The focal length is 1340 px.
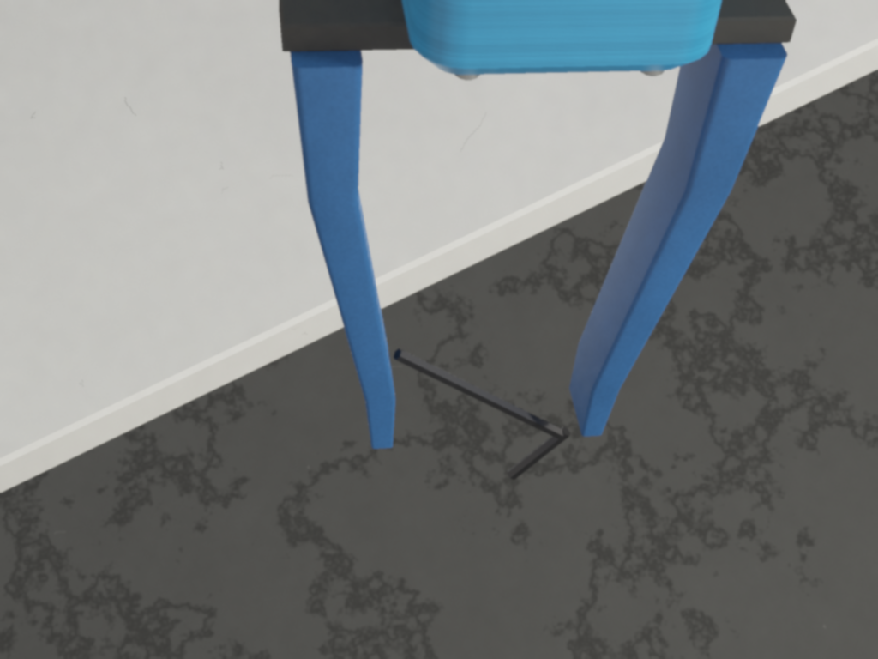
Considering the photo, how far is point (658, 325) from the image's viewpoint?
4.752 ft

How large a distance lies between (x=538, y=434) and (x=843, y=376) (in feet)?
1.091

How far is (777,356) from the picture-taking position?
4.712 ft

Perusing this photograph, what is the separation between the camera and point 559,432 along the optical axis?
0.348 metres

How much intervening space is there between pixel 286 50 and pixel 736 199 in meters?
1.307

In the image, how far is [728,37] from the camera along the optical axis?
259 mm

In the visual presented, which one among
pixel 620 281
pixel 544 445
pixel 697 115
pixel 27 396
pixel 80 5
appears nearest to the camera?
pixel 697 115

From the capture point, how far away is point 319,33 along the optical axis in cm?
24.6

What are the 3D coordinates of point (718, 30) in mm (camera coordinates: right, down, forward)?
(54, -57, 257)

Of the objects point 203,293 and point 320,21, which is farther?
point 203,293

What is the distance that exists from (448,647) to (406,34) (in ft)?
3.747

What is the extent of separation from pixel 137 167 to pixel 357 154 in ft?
0.980

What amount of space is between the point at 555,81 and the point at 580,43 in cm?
33.0

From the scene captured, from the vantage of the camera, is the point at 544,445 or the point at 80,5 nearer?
the point at 544,445

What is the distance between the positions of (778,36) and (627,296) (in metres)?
0.073

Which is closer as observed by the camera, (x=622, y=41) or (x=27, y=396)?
(x=622, y=41)

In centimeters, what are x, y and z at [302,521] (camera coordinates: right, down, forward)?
(-14.0, 19.6, 137.3)

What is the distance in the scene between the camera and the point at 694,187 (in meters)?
0.281

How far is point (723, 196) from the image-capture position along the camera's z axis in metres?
0.284

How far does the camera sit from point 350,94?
0.825 ft

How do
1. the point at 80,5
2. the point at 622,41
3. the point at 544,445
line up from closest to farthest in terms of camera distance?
the point at 622,41 < the point at 544,445 < the point at 80,5

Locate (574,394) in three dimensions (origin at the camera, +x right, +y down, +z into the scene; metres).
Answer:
(0.035, 0.017, 0.344)

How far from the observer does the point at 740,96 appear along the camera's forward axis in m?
0.264
